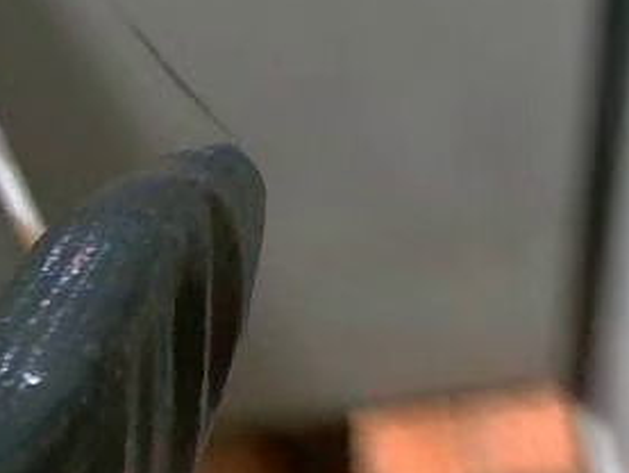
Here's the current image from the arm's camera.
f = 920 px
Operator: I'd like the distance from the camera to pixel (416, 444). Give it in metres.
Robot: 0.882 metres
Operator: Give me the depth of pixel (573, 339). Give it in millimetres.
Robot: 827 millimetres
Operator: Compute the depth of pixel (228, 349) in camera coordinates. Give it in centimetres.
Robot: 9.4 centimetres
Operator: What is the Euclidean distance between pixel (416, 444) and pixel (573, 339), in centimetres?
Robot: 17.8 centimetres
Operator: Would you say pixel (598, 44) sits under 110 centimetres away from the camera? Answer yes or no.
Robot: yes
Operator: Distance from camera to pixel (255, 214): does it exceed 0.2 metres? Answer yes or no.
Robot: no
